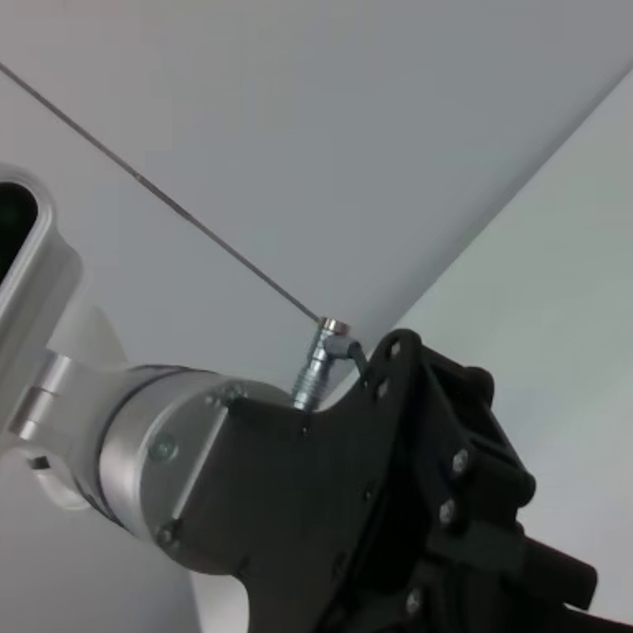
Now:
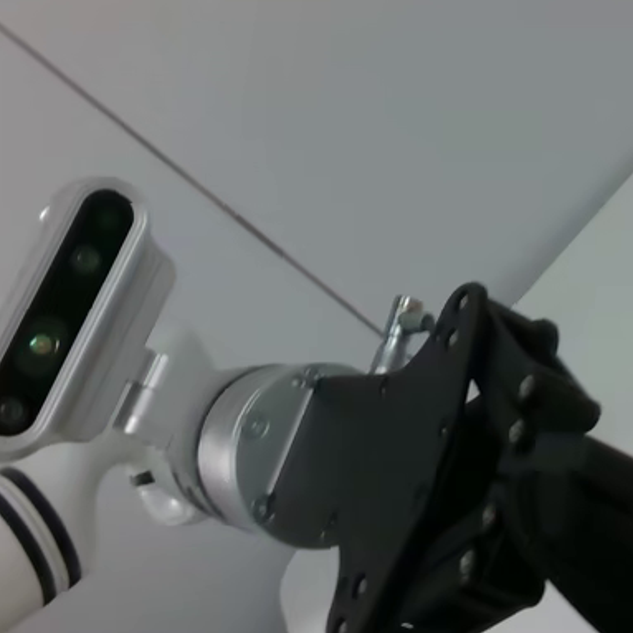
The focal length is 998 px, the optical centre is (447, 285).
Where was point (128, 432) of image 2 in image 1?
[24, 437]
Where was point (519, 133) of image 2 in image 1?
[444, 103]
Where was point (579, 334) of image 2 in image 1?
[498, 312]
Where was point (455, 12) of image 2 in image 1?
out of view
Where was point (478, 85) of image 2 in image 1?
[403, 52]
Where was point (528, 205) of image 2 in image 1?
[450, 177]
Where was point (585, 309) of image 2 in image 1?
[505, 287]
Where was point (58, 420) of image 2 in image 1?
out of view
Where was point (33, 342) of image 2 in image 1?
out of view
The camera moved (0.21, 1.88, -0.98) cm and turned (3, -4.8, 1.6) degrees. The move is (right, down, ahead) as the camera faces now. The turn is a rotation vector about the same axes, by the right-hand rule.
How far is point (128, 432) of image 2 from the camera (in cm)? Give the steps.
Same point in image 1: (24, 437)
Lens distortion: small
Without the rotation = (24, 437) rotated by (-3, 4.8, -1.6) degrees = (121, 496)
Shift in y = 496 − 432 = 64 px
Pixels from centre = 496 − 285 = 211 px
Depth = (focal length × move down − pixels from centre × move ahead) / shift = (998 × 1.88 − 211 × (-0.98)) / 64 = (1876.24 − (-206.78)) / 64 = 2083.02 / 64 = 32.5 cm
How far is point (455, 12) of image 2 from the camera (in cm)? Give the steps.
Same point in image 1: out of view, so can't triangulate
Estimated depth ≈ 71.2 cm
